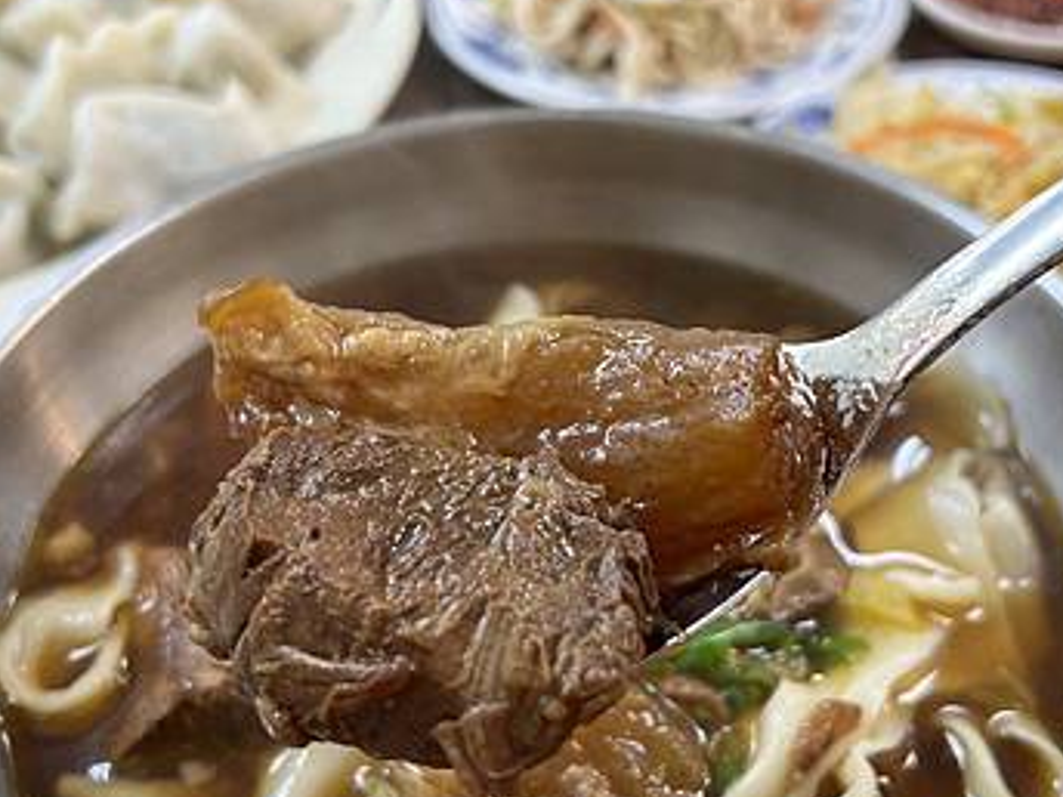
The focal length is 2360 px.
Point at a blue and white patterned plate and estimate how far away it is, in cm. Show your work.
Location: (749, 97)
Endpoints: (427, 10), (903, 16)
Span in pixels = √((903 − 427)² + (16 − 10)²) = 476 px
Physical span ≈ 14.9 cm
Distance = focal length × physical span ÷ span in pixels = 2360 × 14.9 ÷ 476 = 73.9 cm
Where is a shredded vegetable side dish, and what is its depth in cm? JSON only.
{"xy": [1039, 156], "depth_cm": 65.7}
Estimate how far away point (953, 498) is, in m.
0.538
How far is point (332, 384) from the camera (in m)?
0.472
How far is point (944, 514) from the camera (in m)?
0.537
